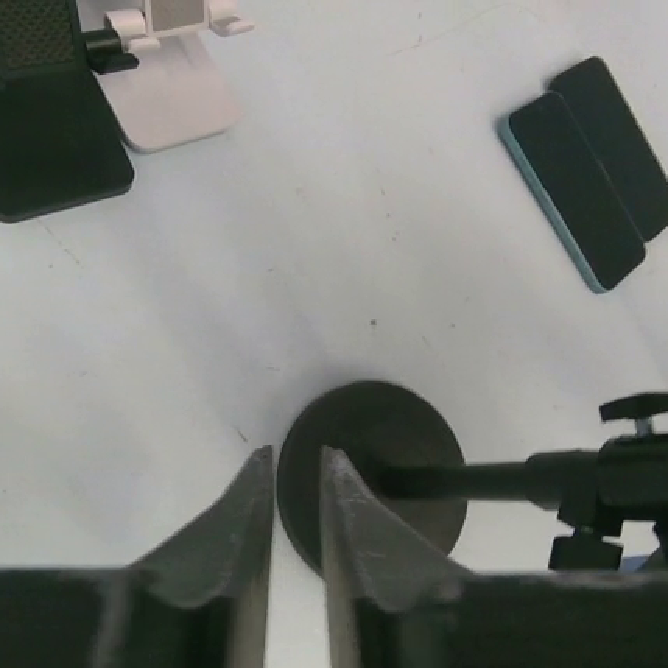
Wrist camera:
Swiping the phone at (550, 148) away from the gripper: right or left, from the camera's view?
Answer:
right
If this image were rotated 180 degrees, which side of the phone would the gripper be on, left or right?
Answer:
right
